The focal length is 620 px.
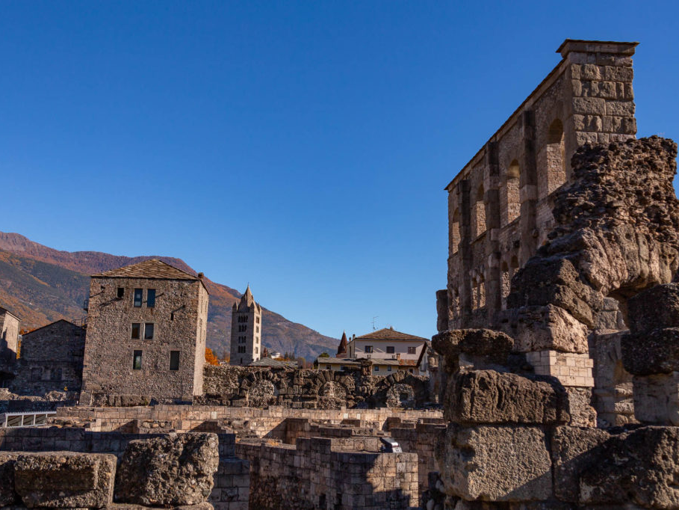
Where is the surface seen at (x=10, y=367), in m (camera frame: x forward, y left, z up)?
(44.72, 23.99, -8.21)

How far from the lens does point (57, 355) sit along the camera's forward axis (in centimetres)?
4133

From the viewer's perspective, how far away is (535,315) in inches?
306

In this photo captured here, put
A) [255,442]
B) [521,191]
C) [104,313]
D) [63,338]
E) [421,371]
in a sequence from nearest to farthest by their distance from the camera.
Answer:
[255,442] < [521,191] < [104,313] < [63,338] < [421,371]

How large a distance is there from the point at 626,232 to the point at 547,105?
1429 centimetres

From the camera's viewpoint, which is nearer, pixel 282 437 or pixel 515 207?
pixel 282 437

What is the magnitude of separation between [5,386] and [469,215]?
34911mm

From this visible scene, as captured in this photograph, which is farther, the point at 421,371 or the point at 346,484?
the point at 421,371

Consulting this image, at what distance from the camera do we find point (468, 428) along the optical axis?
5.76 m

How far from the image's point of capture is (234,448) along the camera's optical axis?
8.95 metres

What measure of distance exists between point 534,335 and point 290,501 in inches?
214

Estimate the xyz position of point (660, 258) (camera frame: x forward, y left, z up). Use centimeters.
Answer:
(938, -480, -5)

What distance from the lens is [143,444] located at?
16.7 ft

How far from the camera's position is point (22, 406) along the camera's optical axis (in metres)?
25.7

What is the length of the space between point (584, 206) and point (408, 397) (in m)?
22.6

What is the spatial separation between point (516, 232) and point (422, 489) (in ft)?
44.8

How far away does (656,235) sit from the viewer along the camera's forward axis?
968cm

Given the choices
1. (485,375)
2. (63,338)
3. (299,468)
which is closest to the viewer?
(485,375)

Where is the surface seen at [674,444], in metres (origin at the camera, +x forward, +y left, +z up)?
(5.41, -2.88, -1.63)

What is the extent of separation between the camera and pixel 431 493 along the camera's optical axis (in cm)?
714

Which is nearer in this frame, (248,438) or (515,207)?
(248,438)

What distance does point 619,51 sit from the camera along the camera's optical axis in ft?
64.8

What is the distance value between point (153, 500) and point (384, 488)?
16.1 ft
